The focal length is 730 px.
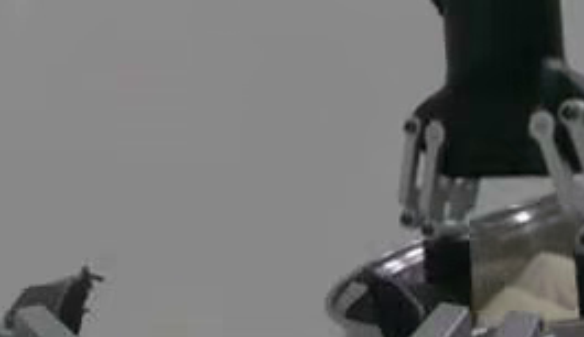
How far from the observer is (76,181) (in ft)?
1.898

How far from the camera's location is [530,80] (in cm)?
30.4

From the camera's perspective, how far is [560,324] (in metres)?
0.229

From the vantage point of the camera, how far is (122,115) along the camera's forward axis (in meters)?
0.589

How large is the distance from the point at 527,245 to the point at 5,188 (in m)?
0.386

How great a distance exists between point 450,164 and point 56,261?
0.369 m

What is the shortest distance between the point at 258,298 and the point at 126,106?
7.62 inches

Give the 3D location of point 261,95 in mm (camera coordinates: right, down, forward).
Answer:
(-28, -62, 619)

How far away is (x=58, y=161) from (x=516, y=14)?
1.293 ft

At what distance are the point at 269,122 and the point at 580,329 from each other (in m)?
0.416

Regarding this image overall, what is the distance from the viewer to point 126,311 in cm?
58.8

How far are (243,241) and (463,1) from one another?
345 mm

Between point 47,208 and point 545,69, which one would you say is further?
point 47,208

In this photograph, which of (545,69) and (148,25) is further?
(148,25)

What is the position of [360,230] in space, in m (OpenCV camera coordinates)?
(0.055, 0.051, 0.636)

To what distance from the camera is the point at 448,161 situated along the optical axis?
12.70 inches

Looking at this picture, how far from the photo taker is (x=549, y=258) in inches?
17.12

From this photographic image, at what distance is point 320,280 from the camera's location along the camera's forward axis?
2.060 feet

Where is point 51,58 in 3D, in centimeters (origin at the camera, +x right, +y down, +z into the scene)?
(-19.9, -9.1, 57.5)

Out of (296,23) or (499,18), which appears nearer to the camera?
(499,18)

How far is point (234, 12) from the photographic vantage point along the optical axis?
0.615 meters
